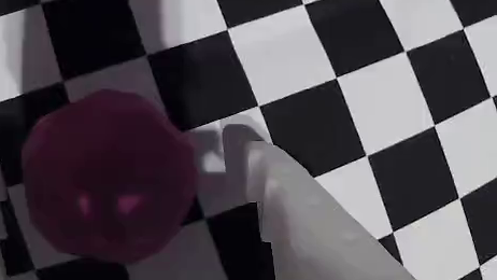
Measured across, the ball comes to 3.3 centimeters.
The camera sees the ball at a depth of 10.1 centimeters.
